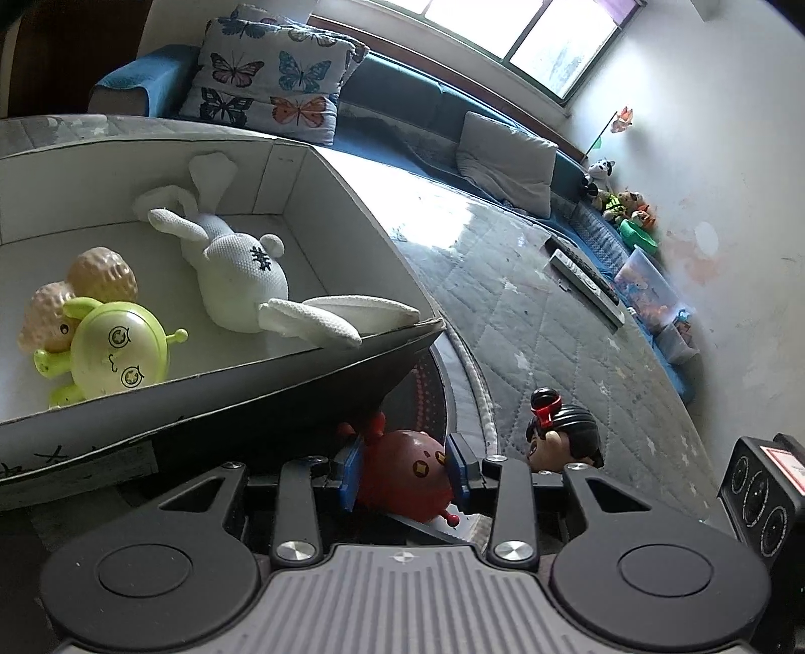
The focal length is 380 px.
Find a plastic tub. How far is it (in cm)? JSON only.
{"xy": [648, 287], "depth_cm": 157.5}
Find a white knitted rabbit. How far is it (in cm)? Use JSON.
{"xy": [237, 271], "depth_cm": 16.9}
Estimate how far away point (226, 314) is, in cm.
17.8
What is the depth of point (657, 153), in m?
1.698
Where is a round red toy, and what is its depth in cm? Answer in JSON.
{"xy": [402, 477], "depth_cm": 14.1}
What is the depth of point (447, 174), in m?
1.567
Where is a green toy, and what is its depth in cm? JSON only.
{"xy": [117, 353], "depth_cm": 11.2}
